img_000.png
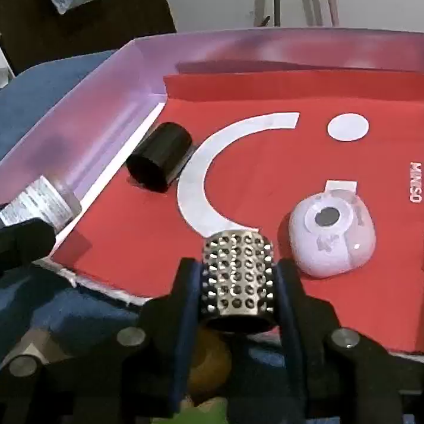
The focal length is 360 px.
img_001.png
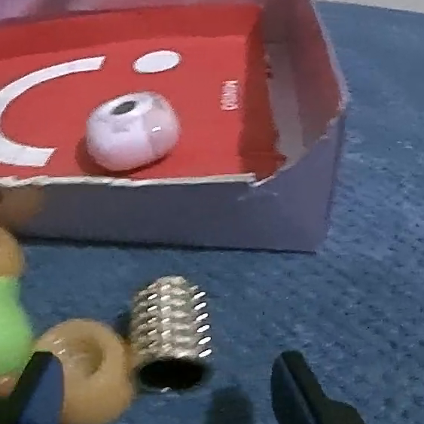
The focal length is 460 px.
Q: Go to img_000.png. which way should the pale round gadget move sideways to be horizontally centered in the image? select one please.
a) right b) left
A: b
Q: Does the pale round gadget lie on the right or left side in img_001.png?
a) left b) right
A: a
